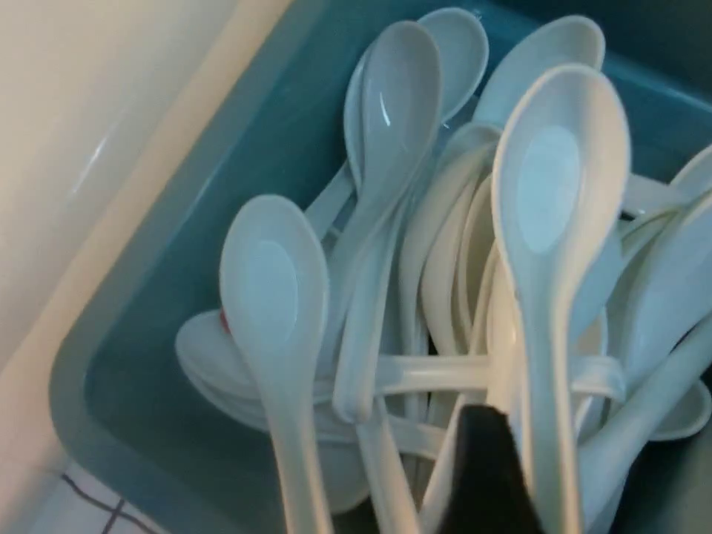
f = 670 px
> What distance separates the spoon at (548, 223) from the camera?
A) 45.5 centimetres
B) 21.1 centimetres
B
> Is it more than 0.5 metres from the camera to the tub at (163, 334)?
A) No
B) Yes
A
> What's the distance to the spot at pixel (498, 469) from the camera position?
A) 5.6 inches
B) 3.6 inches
B
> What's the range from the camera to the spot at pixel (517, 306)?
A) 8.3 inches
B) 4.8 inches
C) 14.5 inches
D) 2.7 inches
A
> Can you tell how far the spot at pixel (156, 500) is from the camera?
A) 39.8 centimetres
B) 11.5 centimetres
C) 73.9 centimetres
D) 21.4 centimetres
D
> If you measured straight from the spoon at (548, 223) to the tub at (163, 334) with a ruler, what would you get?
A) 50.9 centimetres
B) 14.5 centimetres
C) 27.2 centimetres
B
